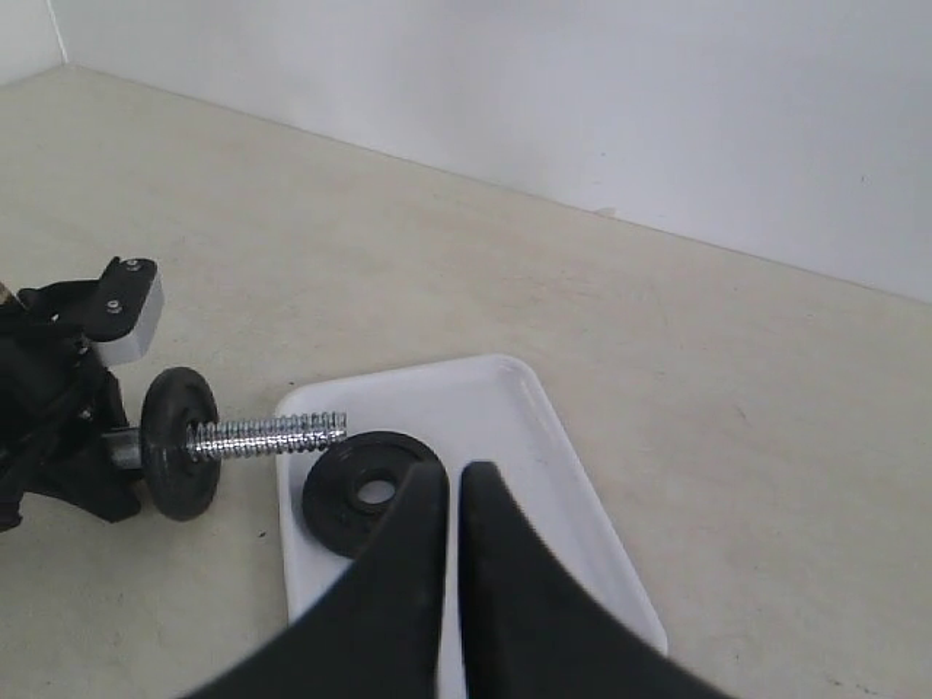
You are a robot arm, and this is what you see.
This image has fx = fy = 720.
Please tell me the depth of the tray @ [539, 439] as seen from the camera. Report lengths in cm. Roughly is fine.
About 51 centimeters
Is the tray @ [539, 439] found on the right side of the jaws from the camera's view? (yes/no)
Yes
Which way, and how far, should the hand shift sideways to be centered on the black plate @ [367, 494], in cm? Roughly is fine.
6 centimeters to the left
Would moving the gripper 70 centimeters in its pointing direction leave it still before the black plate @ [367, 494]? (yes/no)
No
